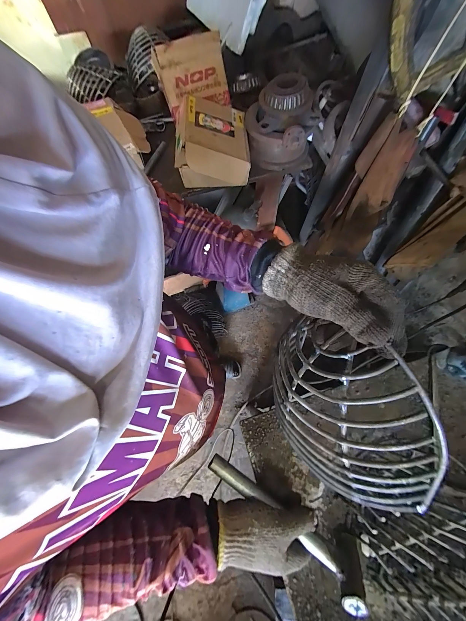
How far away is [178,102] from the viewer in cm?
76.4

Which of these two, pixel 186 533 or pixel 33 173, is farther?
pixel 186 533

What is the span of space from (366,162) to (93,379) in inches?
29.04

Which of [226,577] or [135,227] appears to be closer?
[135,227]

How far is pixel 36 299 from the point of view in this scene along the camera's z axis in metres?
0.139

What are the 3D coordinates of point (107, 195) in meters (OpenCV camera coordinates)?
(-0.093, -0.085, 0.169)

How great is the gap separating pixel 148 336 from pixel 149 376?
58mm

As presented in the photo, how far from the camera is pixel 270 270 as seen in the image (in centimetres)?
25.4

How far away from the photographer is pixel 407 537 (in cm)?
31.0

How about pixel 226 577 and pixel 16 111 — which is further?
pixel 226 577

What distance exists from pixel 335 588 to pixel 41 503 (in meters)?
0.429

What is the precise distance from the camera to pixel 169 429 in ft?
0.889

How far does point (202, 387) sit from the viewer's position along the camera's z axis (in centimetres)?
31.5

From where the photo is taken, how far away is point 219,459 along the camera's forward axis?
34.0 cm

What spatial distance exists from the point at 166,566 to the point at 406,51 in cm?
94.6

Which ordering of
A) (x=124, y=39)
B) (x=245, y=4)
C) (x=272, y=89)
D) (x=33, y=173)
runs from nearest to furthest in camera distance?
(x=33, y=173) → (x=272, y=89) → (x=245, y=4) → (x=124, y=39)

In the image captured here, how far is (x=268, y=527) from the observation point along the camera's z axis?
28.2 cm

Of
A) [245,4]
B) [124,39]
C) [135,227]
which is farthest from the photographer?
[124,39]

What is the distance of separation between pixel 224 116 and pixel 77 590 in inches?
41.32

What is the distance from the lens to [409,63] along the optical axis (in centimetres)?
48.1

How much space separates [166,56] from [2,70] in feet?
2.754

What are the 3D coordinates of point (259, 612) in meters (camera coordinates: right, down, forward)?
(0.110, 1.259, 0.944)

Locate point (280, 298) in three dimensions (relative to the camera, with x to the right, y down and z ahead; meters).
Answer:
(0.056, -0.015, 0.268)
